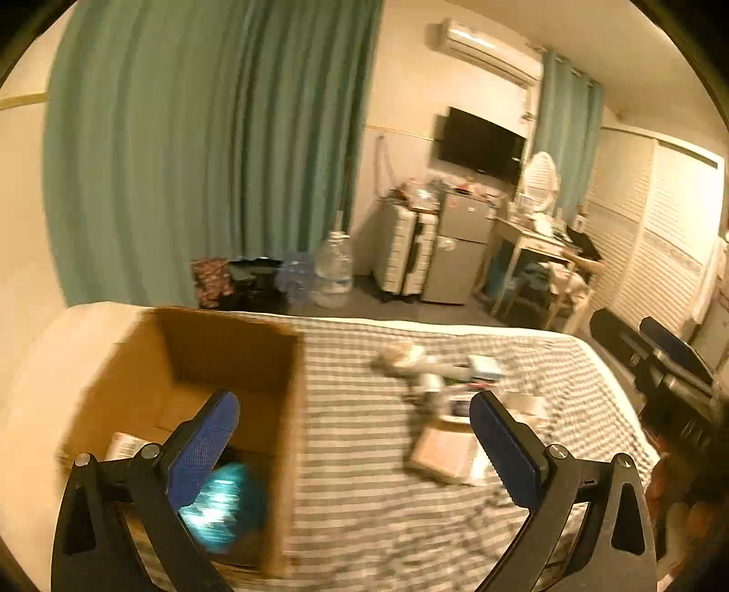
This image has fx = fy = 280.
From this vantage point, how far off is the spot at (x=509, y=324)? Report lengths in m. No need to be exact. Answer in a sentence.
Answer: The picture puts the spot at (x=509, y=324) at a depth of 1.8 m.
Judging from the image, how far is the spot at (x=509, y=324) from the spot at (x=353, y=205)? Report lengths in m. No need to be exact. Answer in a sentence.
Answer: The 3D distance between the spot at (x=509, y=324) and the spot at (x=353, y=205) comes to 1.4 m.
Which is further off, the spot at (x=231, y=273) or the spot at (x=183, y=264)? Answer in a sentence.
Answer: Ranking the spot at (x=231, y=273) and the spot at (x=183, y=264) by depth, the farther comes out as the spot at (x=231, y=273).
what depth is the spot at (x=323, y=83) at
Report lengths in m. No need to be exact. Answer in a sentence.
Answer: In this image, the depth of the spot at (x=323, y=83) is roughly 1.4 m.
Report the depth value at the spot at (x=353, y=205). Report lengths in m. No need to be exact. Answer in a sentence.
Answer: From the viewpoint of this photo, the spot at (x=353, y=205) is 1.9 m away.
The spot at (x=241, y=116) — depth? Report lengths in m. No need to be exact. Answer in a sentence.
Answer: Looking through the camera, the spot at (x=241, y=116) is about 1.4 m away.
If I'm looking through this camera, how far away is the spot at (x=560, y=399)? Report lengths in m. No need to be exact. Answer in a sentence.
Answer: From the viewpoint of this photo, the spot at (x=560, y=399) is 0.5 m away.
